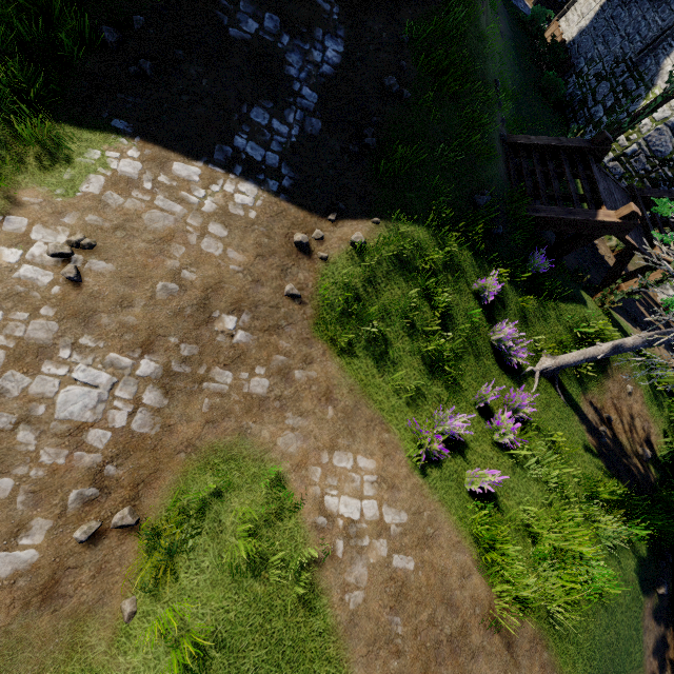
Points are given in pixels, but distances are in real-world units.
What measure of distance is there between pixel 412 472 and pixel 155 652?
3840 millimetres

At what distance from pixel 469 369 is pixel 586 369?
12.6 feet

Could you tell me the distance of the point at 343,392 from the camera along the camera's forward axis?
5734mm

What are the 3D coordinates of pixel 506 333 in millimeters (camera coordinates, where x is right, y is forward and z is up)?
(3585, 7148, 78)

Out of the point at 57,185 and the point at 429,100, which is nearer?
the point at 57,185

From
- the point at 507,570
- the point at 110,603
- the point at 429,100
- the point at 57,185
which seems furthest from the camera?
the point at 429,100

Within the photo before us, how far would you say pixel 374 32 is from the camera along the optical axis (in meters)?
7.16

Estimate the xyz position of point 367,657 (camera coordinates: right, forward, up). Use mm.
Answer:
(360, 4039, -3843)

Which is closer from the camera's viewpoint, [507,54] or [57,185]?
[57,185]

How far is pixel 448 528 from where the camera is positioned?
521cm

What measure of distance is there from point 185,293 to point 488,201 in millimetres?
6878

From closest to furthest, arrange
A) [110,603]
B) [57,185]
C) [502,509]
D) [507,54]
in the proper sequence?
1. [110,603]
2. [57,185]
3. [502,509]
4. [507,54]

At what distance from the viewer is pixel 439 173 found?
7.36 meters

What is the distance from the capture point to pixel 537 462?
6.73 metres

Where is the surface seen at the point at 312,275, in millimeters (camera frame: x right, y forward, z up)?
(-457, 6223, 1138)

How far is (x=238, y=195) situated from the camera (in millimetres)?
5832

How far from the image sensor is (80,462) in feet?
13.1

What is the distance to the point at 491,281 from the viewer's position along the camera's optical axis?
7277mm

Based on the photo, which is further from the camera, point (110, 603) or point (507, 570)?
point (507, 570)

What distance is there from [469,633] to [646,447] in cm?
796

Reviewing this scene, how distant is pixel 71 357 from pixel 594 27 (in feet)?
103

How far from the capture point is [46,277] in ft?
14.3

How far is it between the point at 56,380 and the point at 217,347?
1.92 meters
